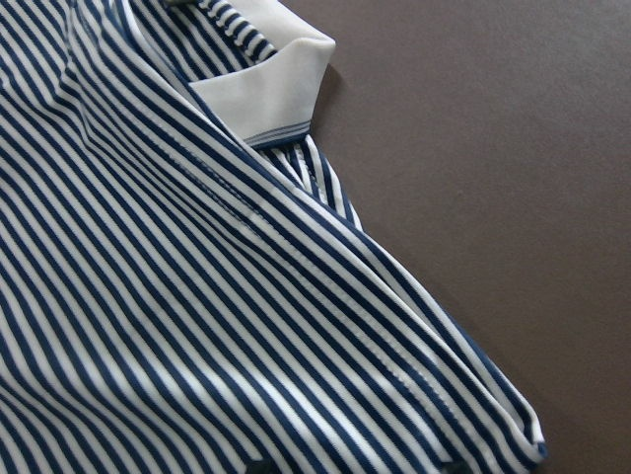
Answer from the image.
Q: distance between pixel x=330, y=364 and pixel x=608, y=143? Answer in inches.
About 5.4 inches, straight-line.
Less than 11 inches from the camera: is that where pixel x=172, y=141 is?
Yep.
Which is further into the scene, pixel x=308, y=126 or pixel x=330, y=364?
Pixel x=308, y=126 is more distant.
Need depth of pixel x=608, y=143 from the camera. Answer in inches.
I'd estimate 7.0 inches.
How long would a straight line from pixel x=491, y=40 to pixel x=172, y=141 be? Answer in inches.
Close to 5.6 inches.
Pixel x=395, y=402 is it farther from camera than pixel x=491, y=40?
Nope.
